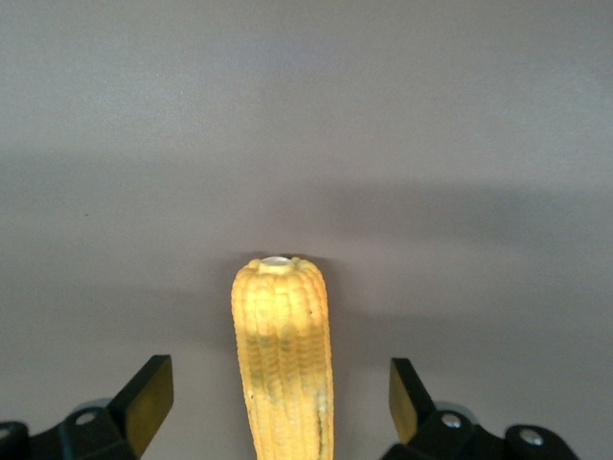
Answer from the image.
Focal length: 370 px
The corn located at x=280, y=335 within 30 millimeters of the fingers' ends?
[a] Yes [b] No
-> a
